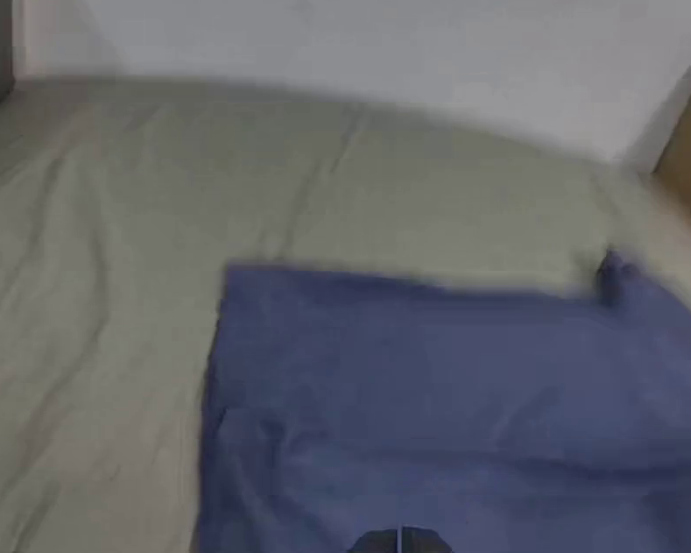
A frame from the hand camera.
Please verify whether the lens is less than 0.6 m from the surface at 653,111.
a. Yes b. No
b

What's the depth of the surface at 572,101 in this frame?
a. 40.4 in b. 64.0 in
a

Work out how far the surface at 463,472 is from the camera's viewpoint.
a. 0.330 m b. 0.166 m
a

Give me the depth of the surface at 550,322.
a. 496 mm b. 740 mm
a

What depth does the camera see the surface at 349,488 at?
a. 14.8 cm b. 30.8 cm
b

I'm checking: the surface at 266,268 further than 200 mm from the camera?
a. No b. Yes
b

